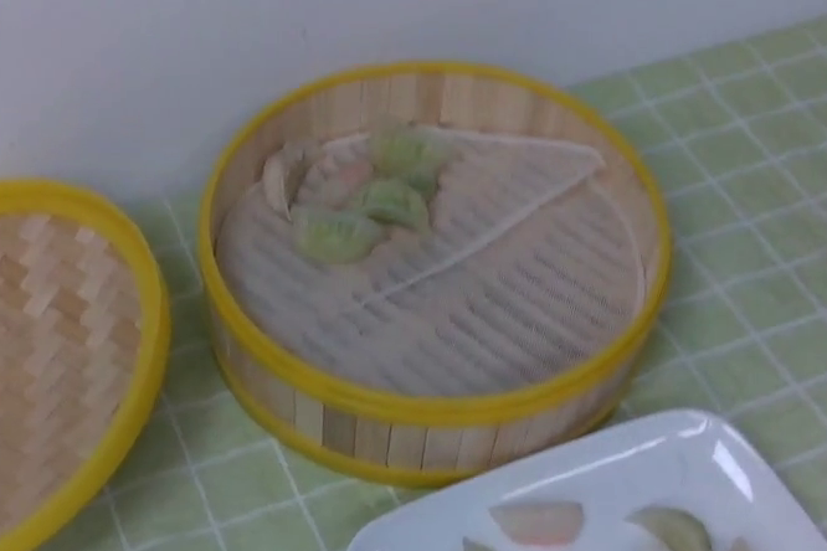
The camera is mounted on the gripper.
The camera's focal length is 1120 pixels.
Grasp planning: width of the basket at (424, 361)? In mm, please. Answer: About 253 mm.
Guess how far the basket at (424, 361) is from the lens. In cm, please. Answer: About 61.8 cm.
